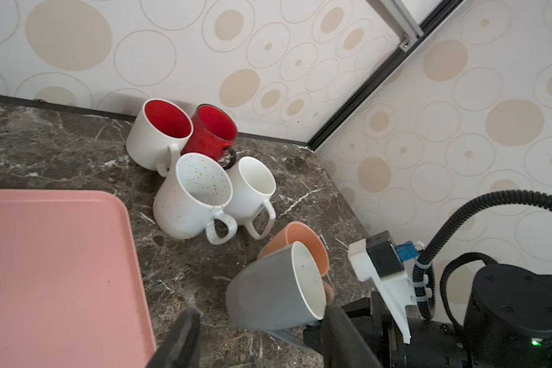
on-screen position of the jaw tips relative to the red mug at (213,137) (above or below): below
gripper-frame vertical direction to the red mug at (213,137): down
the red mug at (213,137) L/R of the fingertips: left
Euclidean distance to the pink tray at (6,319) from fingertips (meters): 0.293
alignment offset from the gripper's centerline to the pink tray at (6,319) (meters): left: 0.230, down: 0.145
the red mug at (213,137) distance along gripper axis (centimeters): 39.4
